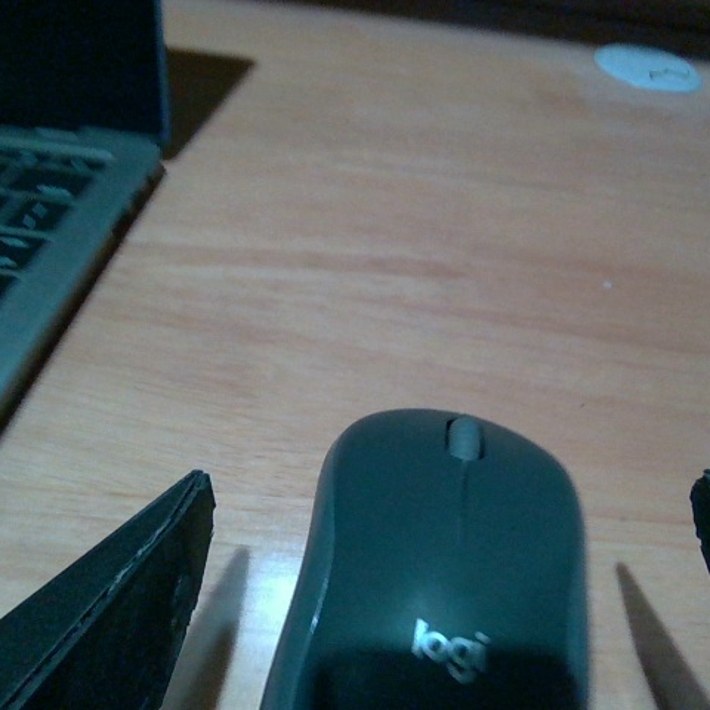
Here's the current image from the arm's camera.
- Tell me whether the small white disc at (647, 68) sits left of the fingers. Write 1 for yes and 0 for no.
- 0
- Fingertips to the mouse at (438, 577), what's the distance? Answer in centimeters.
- 1.3 centimeters
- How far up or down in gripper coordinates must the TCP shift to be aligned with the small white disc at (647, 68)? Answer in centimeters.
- up 4.3 centimeters
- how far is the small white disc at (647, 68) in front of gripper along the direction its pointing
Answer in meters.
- 0.374 meters
